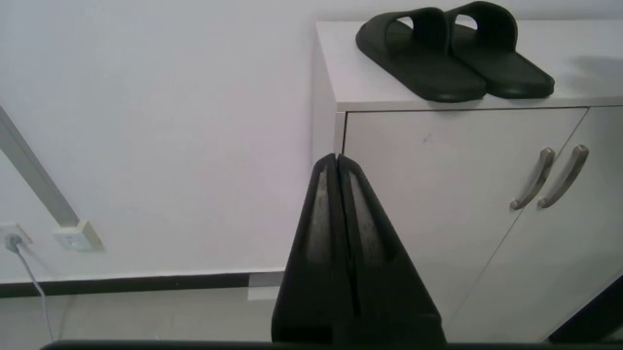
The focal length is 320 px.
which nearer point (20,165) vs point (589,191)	point (589,191)
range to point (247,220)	69 centimeters
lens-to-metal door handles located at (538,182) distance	33 centimeters
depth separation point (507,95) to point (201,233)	44 centimeters
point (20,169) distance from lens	55 centimeters
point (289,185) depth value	63 centimeters
